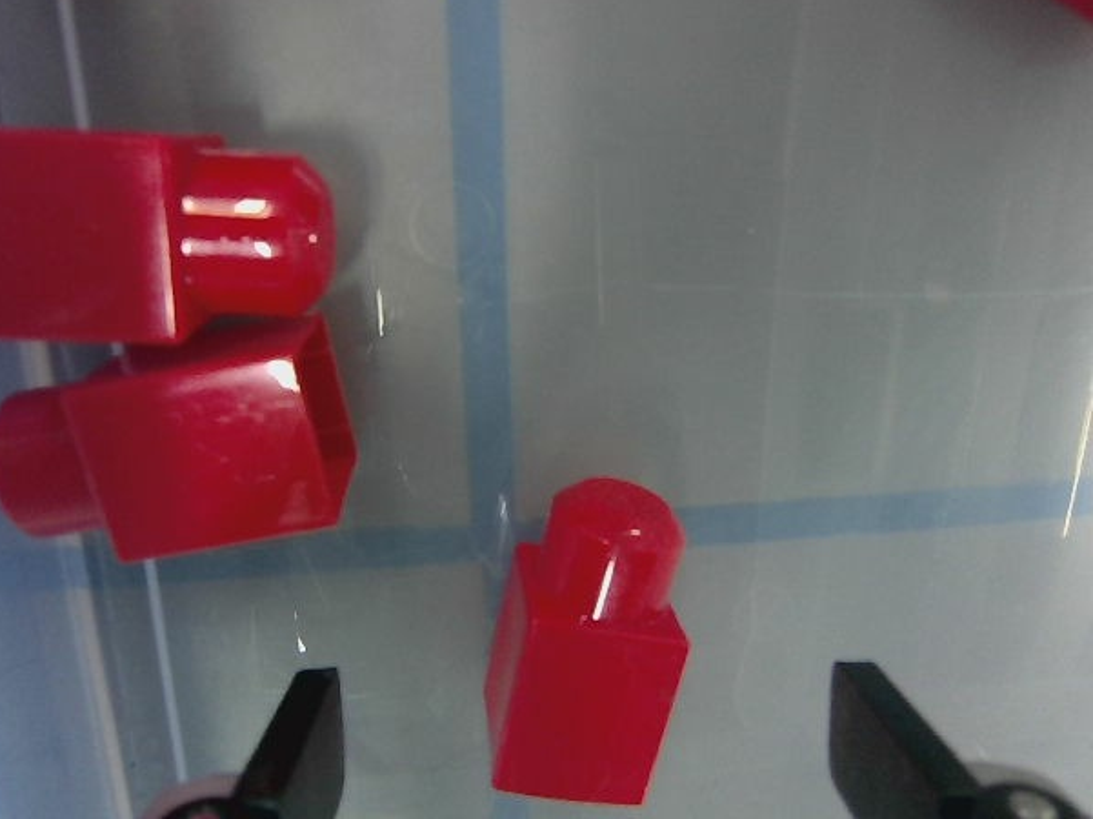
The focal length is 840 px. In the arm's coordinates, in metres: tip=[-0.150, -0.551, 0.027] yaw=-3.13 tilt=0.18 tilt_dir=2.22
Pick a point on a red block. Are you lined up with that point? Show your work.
Red block: at (206, 444)
Going straight down, the gripper lands at: (581, 688)
Offset right in the image ≈ -0.061 m
Offset up in the image ≈ 0.055 m
Image right, in the arm's axes = (cos(yaw), sin(yaw)) = (cos(-3.13), sin(-3.13)) = (-1.000, -0.012)
Image up, in the arm's axes = (-sin(yaw), cos(yaw)) = (0.012, -1.000)
Move = offset right × image right + offset up × image up = -0.061 × (-1.000, -0.012) + 0.055 × (0.012, -1.000) = (0.062, -0.054) m
New position = tip + move = (-0.150, -0.551) + (0.062, -0.054) = (-0.088, -0.605) m
Distance to move = √(0.062² + (-0.054)²) = 0.082 m
Lined up (within 0.02 m)? 0.082 ≥ 0.02, so no
